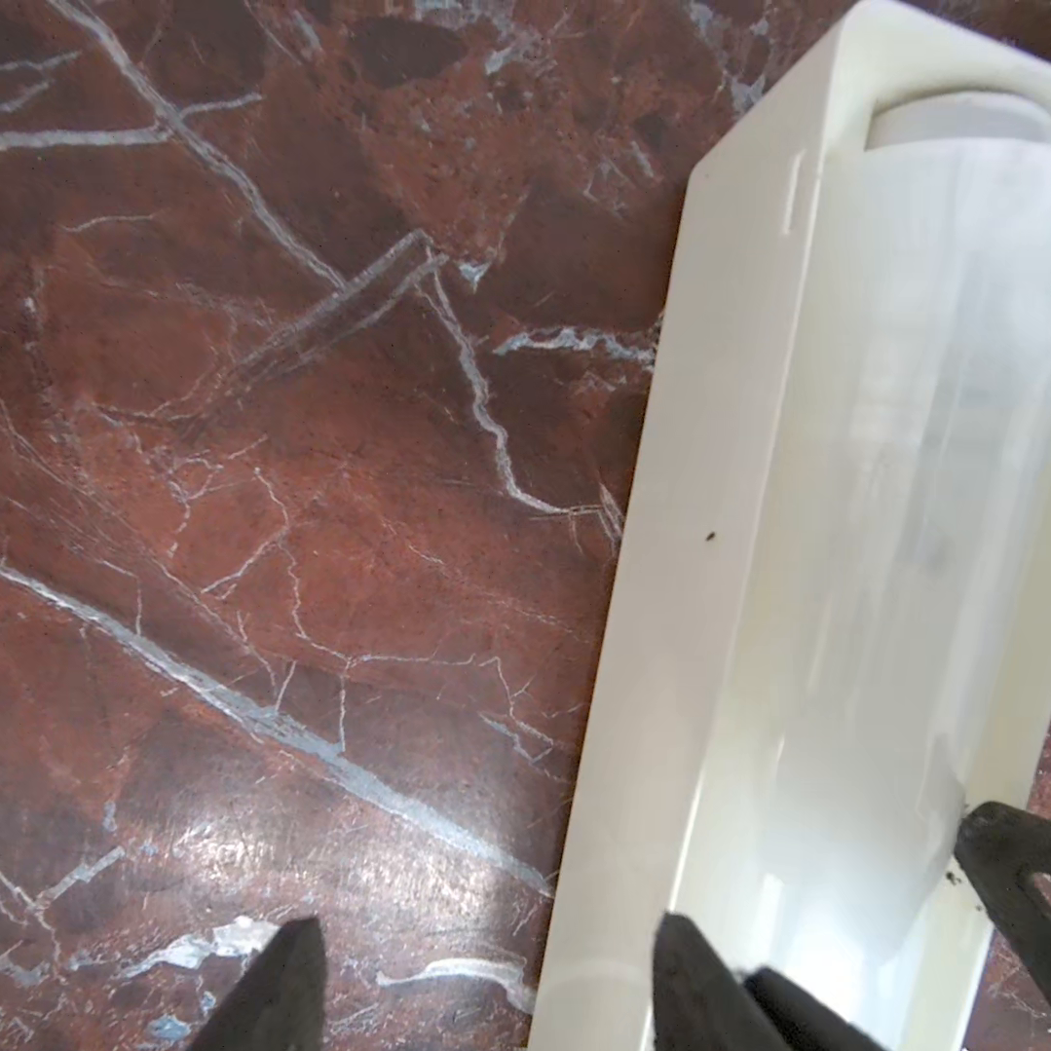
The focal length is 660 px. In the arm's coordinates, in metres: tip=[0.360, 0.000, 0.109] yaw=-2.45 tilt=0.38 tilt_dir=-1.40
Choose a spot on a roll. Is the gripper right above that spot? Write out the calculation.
Roll: at (949, 484)
Going straight down, the gripper lands at: (419, 717)
Gap right in the image ≈ 0.103 m
Gap up in the image ≈ 0.063 m
Image right, in the arm's axes = (cos(yaw), sin(yaw)) = (cos(-2.45), sin(-2.45)) = (-0.770, -0.638)
Image up, in the arm's axes = (-sin(yaw), cos(yaw)) = (0.638, -0.770)
Move = gap right × image right + gap up × image up = 0.103 × (-0.770, -0.638) + 0.063 × (0.638, -0.770) = (-0.039, -0.114) m
Target = tip + move = (0.360, 0.000) + (-0.039, -0.114) = (0.321, -0.114) m
Distance to move = √((-0.039)² + (-0.114)²) = 0.120 m
Lined up (within 0.02 m)? 0.120 ≥ 0.02, so no
